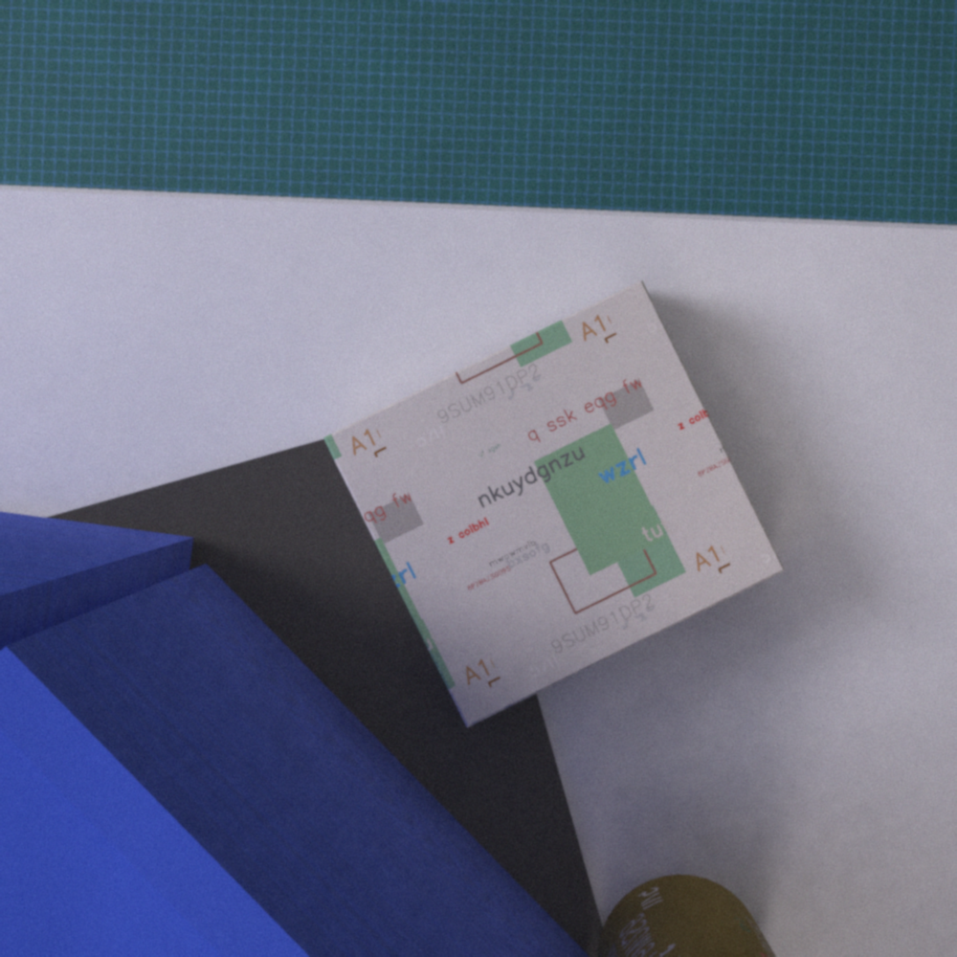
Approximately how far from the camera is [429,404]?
61.1 centimetres

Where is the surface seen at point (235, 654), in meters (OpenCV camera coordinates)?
(-0.077, 0.056, 0.557)

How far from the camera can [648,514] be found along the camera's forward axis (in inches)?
24.10

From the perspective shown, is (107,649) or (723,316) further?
(723,316)

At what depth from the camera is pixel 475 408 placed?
24.07 inches

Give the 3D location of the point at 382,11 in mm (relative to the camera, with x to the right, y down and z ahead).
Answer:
(-81, -395, 1480)

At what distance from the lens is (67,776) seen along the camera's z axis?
370mm

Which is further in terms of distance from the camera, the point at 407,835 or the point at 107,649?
the point at 407,835

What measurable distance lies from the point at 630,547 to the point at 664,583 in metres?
0.017

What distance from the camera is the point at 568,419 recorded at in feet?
2.006

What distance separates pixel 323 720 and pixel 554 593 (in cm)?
9.2

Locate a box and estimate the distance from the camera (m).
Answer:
(554, 503), 0.612 m

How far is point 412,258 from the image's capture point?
2.109 ft

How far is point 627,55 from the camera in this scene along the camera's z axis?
1.481m

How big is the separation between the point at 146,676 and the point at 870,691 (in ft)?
1.002

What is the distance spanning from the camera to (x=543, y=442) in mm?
612

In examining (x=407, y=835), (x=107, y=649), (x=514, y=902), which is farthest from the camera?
(x=514, y=902)

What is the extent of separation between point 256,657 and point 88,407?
0.419 feet
